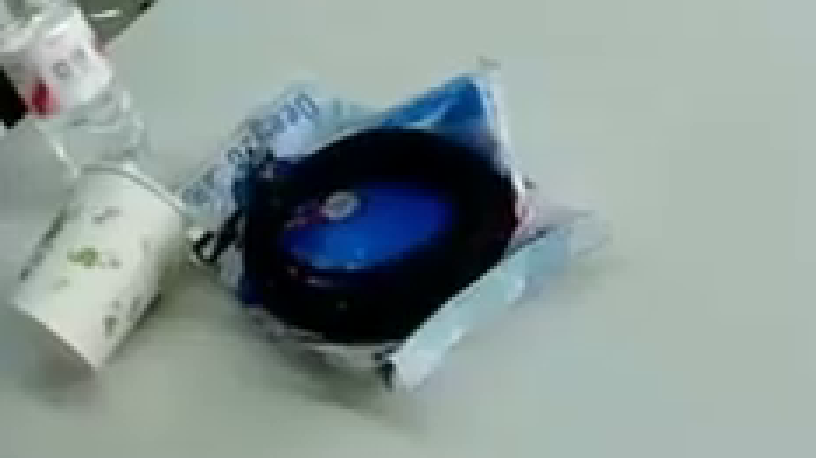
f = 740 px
If this photo were turned upside down, which would then appear higher in it: the paper cup or the bottle at (40, 36)?
a) the paper cup b) the bottle
a
With pixel x increasing to the right, is the paper cup's x-coordinate minus the image centre's x positive or negative?
a) negative b) positive
a
